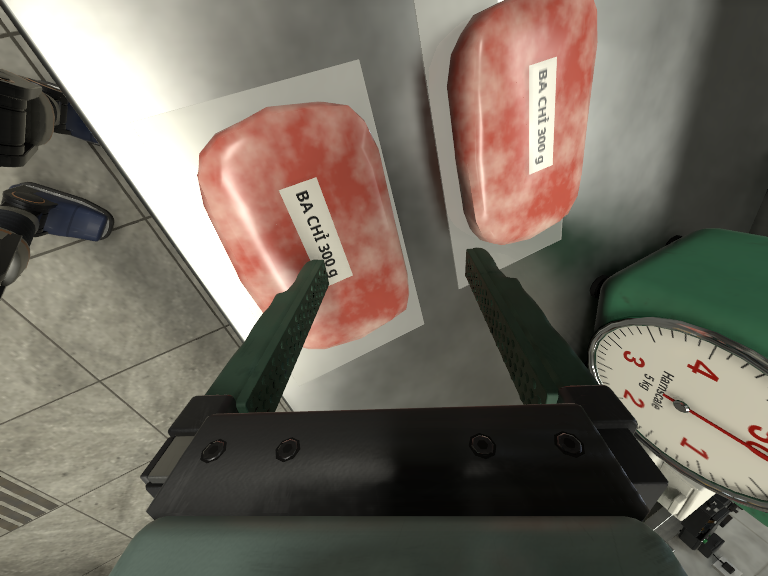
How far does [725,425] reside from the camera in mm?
245

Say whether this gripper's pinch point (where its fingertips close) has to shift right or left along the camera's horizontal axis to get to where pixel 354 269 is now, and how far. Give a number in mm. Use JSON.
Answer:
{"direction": "left", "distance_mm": 25}

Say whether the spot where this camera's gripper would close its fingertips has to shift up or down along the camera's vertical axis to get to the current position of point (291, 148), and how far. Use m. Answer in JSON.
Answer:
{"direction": "up", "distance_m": 0.056}

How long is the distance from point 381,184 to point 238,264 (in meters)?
0.091

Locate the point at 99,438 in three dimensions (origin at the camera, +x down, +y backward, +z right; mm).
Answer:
(547, -1049, -1035)

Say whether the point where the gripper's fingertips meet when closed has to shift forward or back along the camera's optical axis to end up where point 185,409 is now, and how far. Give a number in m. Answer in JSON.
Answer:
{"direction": "back", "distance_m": 0.091}

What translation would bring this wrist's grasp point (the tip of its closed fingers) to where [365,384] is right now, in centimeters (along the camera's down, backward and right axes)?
(9.9, -9.1, -2.3)

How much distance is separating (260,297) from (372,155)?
0.336 feet

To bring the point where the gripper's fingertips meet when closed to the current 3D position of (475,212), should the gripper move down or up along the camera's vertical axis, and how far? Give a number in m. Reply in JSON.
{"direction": "up", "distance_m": 0.040}

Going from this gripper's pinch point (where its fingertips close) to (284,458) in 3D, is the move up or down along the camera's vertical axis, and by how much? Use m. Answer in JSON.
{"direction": "down", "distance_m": 0.044}

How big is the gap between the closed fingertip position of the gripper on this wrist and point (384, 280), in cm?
2.5

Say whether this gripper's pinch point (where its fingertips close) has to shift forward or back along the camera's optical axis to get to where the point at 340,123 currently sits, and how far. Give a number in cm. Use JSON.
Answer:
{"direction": "back", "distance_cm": 2.4}

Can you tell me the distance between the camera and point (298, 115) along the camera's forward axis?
0.452ft

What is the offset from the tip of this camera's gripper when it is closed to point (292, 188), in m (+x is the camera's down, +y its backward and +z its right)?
(-0.038, 0.022, -0.053)

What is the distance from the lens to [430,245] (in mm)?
223

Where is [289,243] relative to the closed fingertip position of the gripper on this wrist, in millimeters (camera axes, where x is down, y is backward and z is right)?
(-12, 10, -58)

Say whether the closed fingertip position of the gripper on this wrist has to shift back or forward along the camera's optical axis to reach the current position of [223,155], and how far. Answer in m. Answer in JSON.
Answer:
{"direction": "back", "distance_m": 0.035}

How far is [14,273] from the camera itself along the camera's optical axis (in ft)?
1.682

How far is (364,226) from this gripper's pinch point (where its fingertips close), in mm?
30

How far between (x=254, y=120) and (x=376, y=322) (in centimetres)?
13.7
